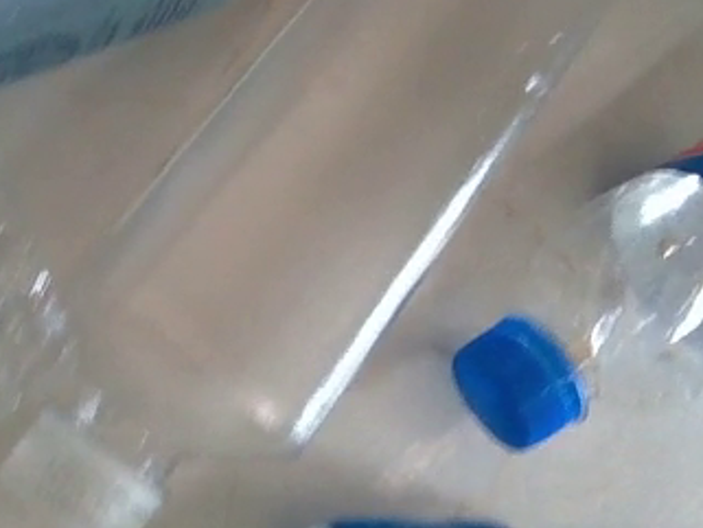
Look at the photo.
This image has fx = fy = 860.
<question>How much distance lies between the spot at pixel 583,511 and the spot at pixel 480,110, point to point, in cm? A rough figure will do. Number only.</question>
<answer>12</answer>
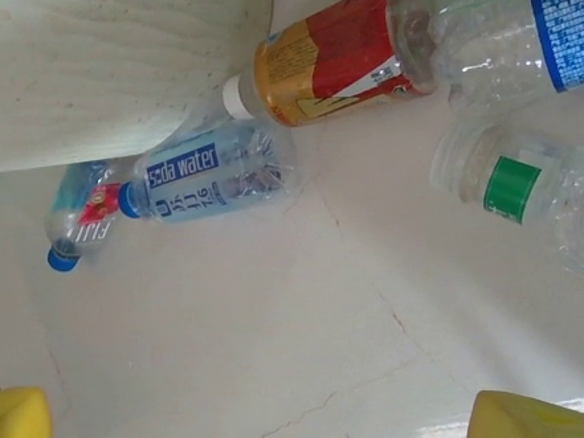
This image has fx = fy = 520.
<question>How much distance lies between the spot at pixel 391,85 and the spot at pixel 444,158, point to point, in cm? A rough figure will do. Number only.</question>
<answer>5</answer>
